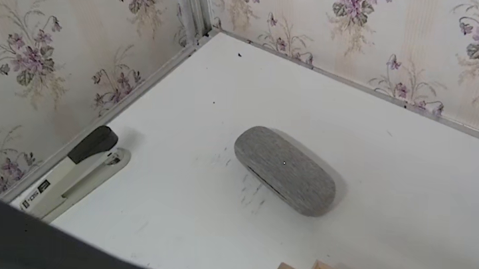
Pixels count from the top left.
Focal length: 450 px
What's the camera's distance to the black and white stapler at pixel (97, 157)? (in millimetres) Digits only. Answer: 623
